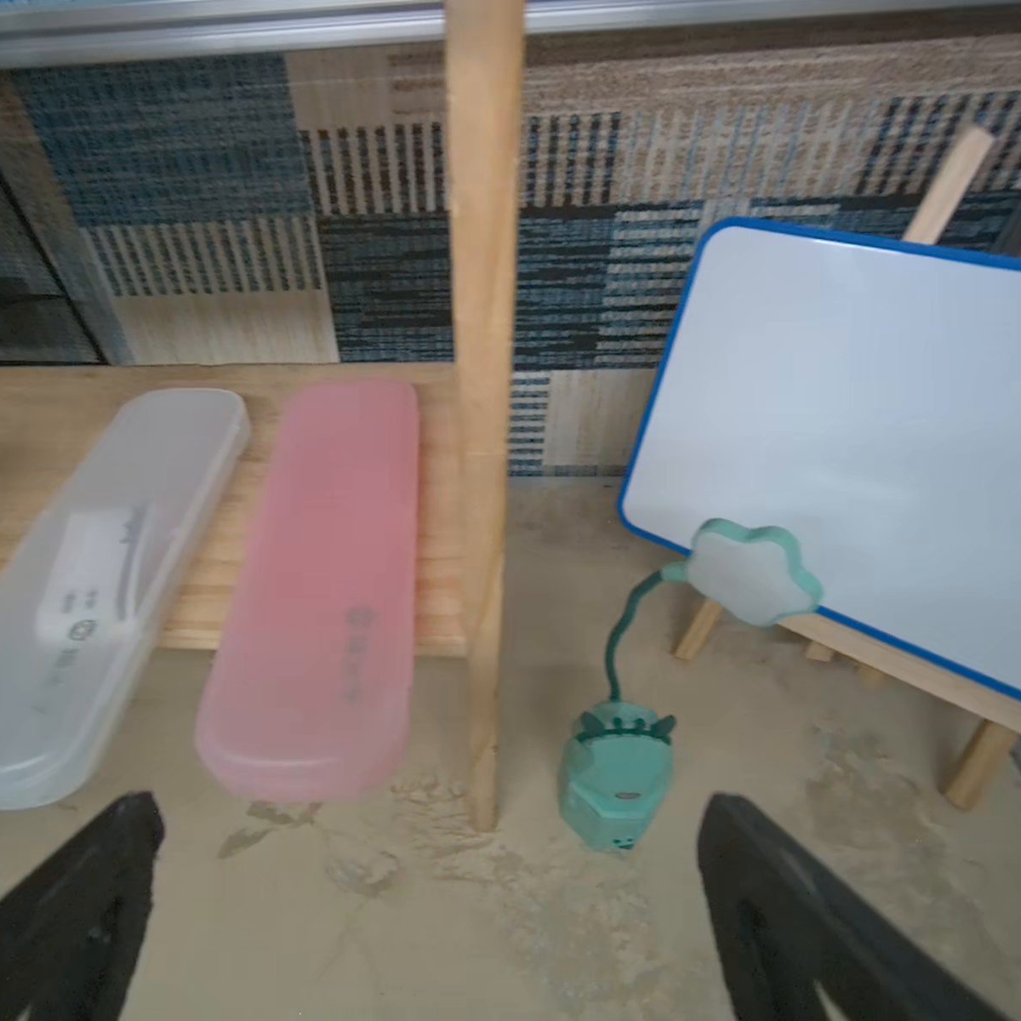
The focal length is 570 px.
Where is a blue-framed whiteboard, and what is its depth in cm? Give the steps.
Position in the image: (986, 423)
Edge pixels: (921, 656), (981, 254)
Span in pixels = sqrt((981 - 921)**2 + (656 - 254)**2) = 406 px
Real span ~ 22.0 cm
Depth = focal length * real span / span in pixels = 570 * 22.0 / 406 = 30.9 cm
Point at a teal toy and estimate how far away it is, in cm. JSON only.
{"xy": [742, 565], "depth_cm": 22.9}
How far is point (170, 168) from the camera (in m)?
0.481
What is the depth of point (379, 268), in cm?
53.1
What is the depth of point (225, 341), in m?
0.581
